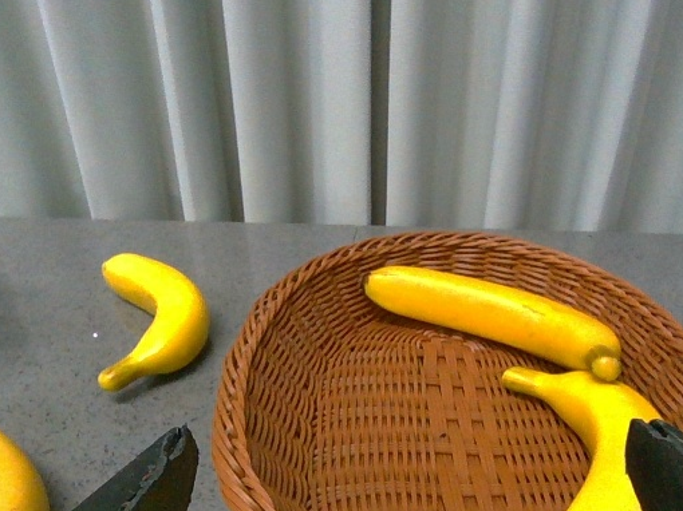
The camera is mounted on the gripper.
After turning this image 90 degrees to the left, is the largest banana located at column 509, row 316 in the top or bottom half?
top
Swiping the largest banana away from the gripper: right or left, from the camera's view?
right
